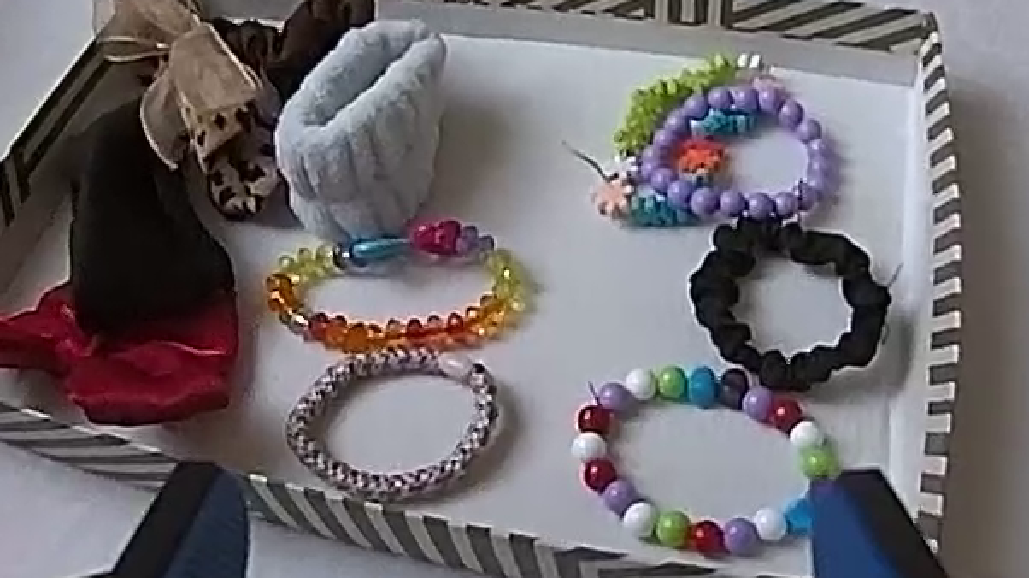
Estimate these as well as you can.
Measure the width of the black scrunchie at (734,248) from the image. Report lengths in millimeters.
61
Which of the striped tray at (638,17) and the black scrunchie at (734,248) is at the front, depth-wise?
black scrunchie
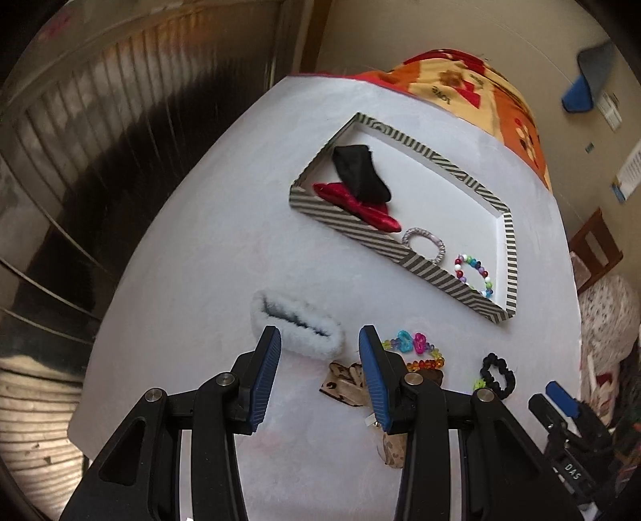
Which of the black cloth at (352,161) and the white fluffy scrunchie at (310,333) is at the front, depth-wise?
white fluffy scrunchie
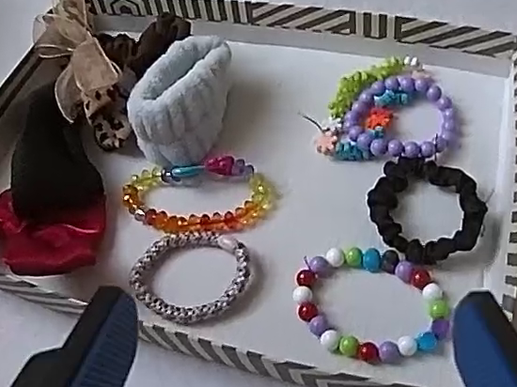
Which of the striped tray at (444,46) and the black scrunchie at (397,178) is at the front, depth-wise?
black scrunchie
